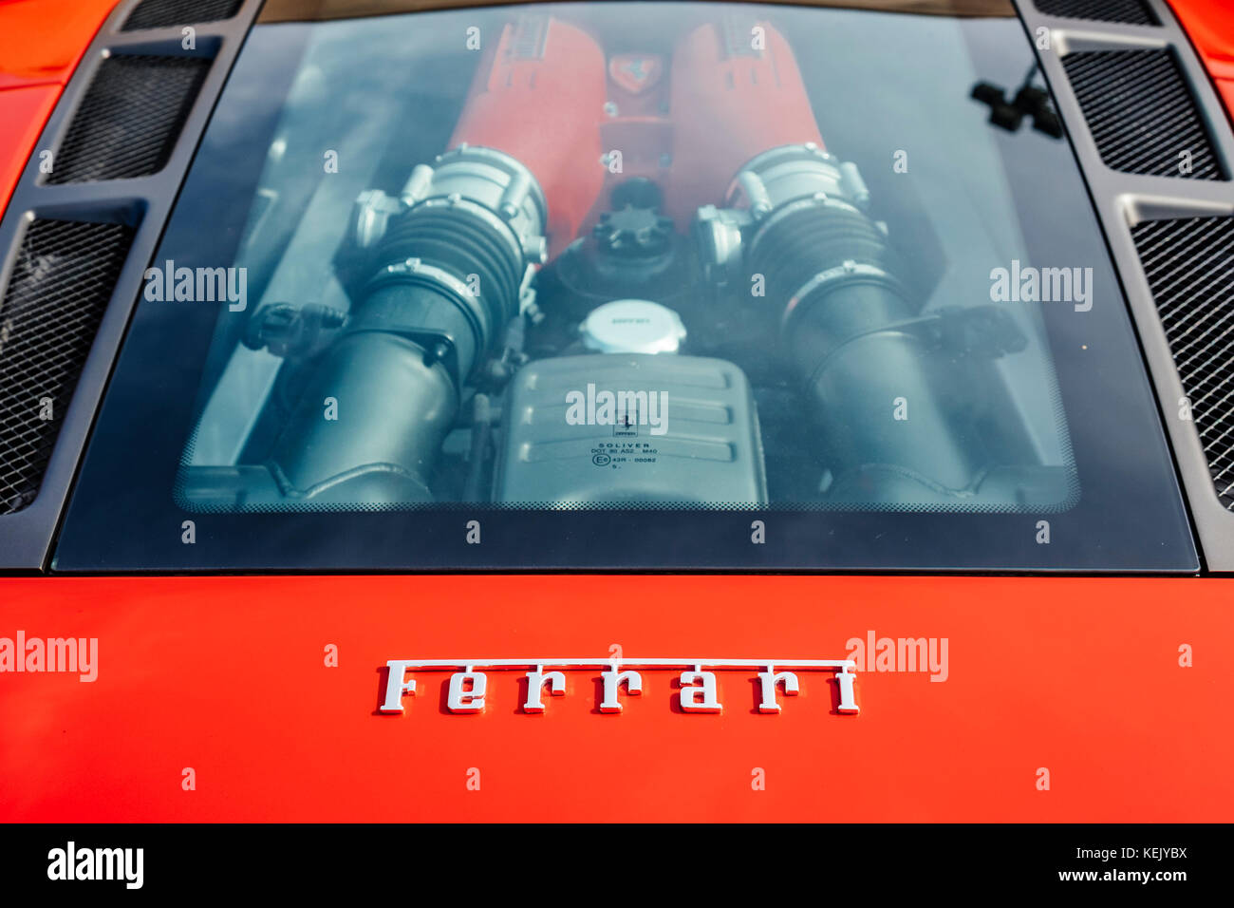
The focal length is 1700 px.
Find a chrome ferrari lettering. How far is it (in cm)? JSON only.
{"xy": [620, 677], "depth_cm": 112.2}
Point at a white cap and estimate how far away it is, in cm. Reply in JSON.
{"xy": [633, 328], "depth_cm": 142.6}
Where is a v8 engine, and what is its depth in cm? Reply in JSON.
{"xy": [637, 312], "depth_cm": 144.4}
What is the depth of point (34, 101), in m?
1.54
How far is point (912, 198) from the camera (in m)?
1.51
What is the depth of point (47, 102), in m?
1.54
